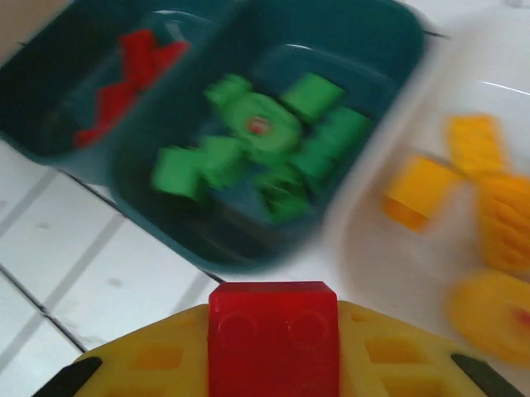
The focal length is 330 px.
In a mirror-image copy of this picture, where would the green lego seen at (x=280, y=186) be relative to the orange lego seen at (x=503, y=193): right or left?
right
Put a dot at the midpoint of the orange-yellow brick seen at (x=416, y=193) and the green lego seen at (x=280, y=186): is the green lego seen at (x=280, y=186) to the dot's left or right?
left
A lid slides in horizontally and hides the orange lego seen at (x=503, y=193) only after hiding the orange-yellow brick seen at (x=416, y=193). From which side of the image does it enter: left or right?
left
